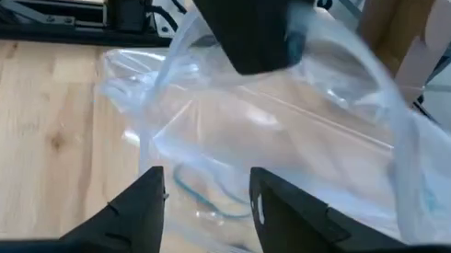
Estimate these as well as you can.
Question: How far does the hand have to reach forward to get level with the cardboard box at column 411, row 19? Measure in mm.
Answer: 251

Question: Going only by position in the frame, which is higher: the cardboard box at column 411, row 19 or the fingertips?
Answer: the cardboard box at column 411, row 19

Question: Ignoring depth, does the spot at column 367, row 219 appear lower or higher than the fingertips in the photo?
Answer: lower

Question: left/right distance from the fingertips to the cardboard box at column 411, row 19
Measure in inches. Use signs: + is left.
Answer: -9.4

